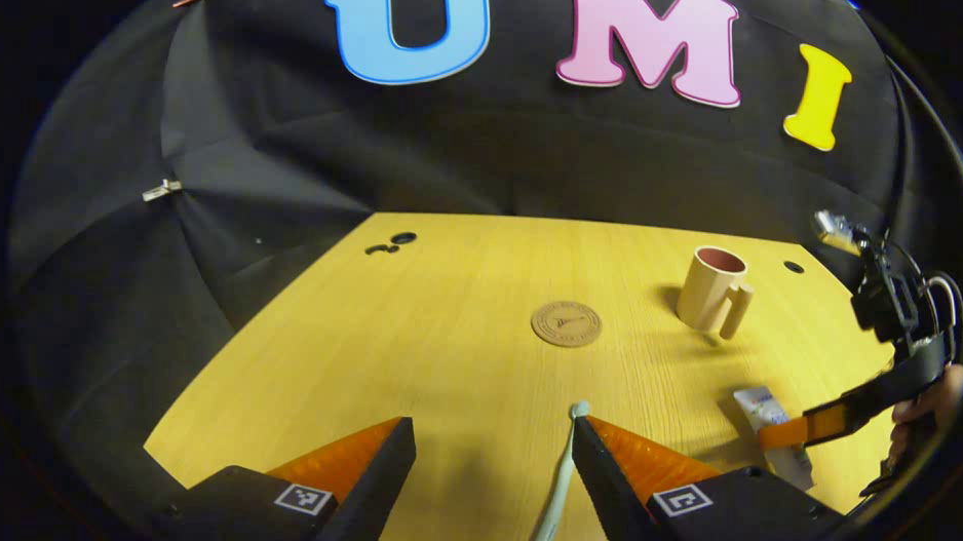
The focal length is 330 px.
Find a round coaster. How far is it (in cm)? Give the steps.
Position in the image: (566, 322)
Endpoints: (530, 324), (601, 324)
Apparent size = 601 − 530 = 71 px
Actual size ≈ 8.9 cm
Depth = focal length × actual size ÷ apparent size = 330 × 8.9 ÷ 71 = 41.4 cm
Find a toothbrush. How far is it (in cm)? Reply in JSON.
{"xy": [559, 480], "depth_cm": 21.3}
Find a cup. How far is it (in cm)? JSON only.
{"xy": [713, 291], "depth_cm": 33.8}
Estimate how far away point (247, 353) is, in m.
0.33
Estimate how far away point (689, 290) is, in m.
0.37
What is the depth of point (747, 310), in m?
0.40
